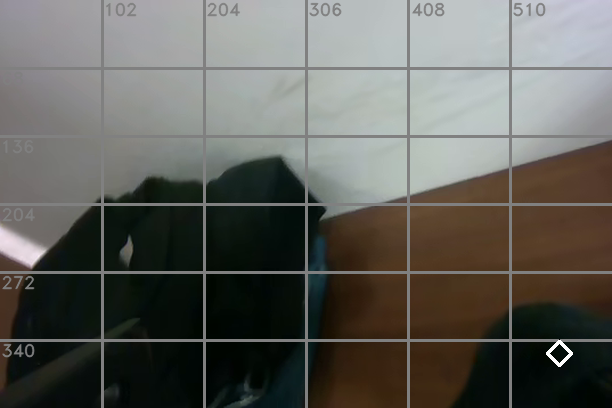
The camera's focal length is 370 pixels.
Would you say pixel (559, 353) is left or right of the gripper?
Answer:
right
